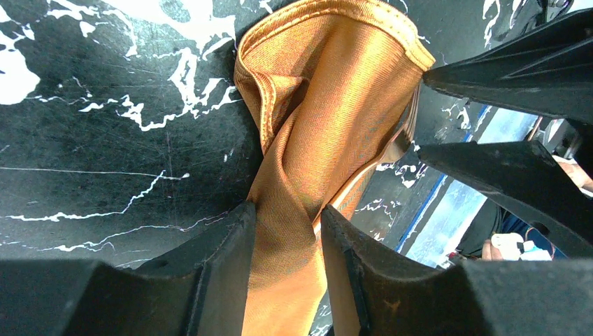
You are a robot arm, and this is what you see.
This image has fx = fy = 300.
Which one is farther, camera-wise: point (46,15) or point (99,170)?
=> point (99,170)
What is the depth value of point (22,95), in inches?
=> 2.9 inches
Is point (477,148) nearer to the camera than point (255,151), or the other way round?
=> point (255,151)
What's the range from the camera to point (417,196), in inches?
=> 13.1 inches
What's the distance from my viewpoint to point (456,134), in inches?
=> 12.7 inches
